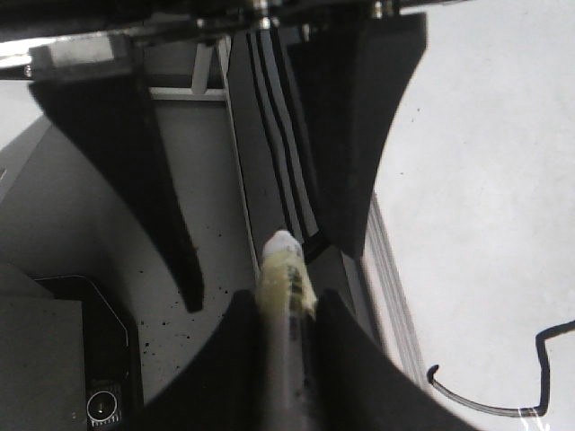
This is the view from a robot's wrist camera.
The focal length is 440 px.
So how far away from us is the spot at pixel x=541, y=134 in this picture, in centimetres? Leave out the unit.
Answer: 24.6
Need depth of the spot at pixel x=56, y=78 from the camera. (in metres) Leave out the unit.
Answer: 0.085
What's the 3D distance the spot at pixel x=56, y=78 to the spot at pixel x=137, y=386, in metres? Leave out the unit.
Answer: 0.986
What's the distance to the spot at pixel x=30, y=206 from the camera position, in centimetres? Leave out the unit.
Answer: 110.1
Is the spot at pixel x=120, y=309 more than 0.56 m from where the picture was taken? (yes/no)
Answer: yes
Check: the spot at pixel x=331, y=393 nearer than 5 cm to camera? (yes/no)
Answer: no
